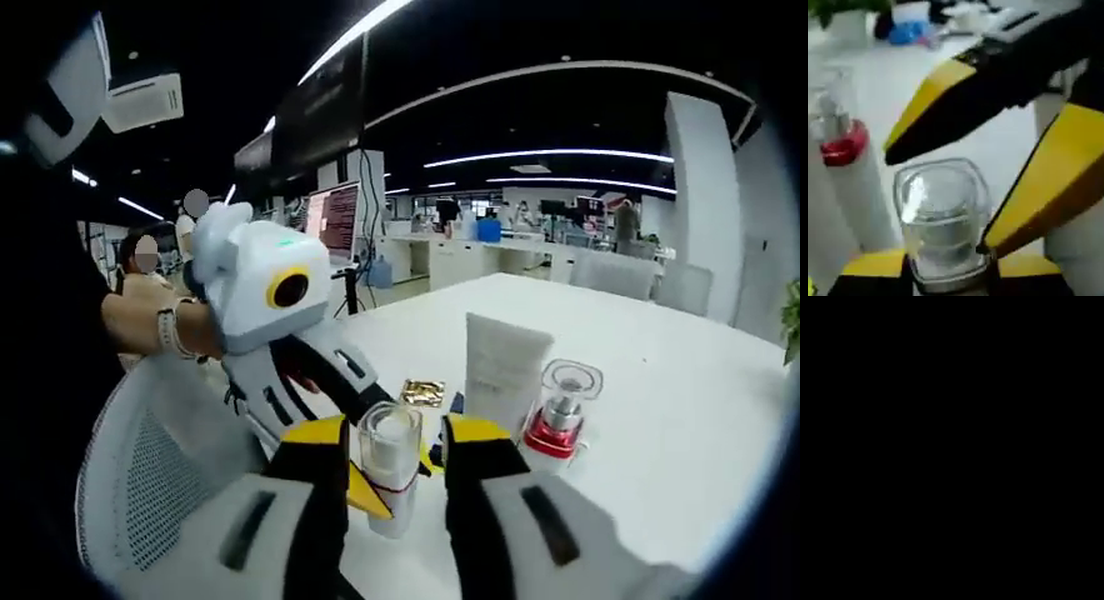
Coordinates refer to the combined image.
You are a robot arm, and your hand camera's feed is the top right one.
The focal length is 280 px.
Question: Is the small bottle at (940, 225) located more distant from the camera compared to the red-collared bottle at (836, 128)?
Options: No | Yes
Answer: No

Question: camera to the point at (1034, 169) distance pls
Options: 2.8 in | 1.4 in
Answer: 2.8 in

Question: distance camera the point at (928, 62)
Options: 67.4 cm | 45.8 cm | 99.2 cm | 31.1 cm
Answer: 67.4 cm

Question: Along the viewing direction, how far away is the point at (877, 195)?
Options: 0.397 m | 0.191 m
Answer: 0.191 m

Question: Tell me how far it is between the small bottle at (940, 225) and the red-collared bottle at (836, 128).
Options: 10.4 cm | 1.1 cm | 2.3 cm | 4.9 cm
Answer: 10.4 cm

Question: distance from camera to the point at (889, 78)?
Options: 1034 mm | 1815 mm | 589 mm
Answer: 589 mm

